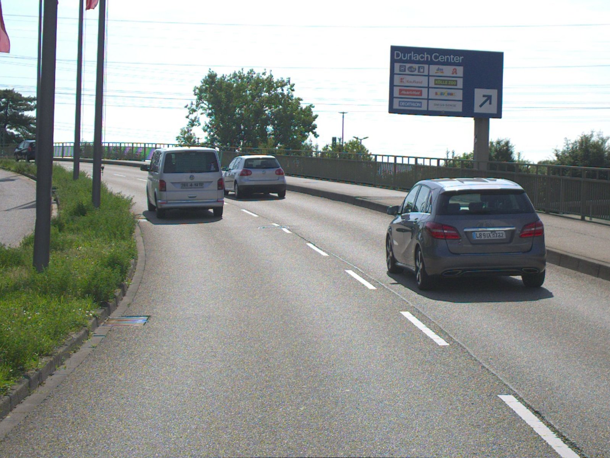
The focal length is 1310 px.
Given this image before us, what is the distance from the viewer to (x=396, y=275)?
20684 millimetres

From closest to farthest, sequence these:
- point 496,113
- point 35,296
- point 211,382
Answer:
point 211,382 → point 35,296 → point 496,113

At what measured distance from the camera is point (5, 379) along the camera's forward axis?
8821mm

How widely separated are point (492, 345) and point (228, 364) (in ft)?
9.22

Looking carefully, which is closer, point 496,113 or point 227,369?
point 227,369

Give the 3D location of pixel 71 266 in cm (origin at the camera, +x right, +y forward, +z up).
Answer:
(-332, 1855, -53)

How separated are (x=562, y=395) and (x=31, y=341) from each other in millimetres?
4138

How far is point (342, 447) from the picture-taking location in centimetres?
793

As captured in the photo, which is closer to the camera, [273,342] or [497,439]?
[497,439]

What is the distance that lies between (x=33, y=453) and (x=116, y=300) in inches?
332

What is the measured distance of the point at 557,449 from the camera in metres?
7.90

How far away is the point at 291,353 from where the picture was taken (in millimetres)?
12139

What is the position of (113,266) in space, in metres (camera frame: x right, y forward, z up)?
(-2.66, 18.18, -0.52)

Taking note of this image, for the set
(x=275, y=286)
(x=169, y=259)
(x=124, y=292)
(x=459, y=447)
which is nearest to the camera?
(x=459, y=447)

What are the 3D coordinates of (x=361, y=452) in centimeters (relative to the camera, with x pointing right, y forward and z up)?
(34, 780, -132)

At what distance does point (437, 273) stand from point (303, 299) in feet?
5.94

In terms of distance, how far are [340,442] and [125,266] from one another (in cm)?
1085

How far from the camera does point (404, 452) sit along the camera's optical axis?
25.5 ft

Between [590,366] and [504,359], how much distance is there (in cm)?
78

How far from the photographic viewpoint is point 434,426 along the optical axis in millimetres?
8686

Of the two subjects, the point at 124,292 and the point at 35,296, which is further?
the point at 124,292

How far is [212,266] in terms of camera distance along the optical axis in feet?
74.1

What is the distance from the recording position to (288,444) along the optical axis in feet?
26.4
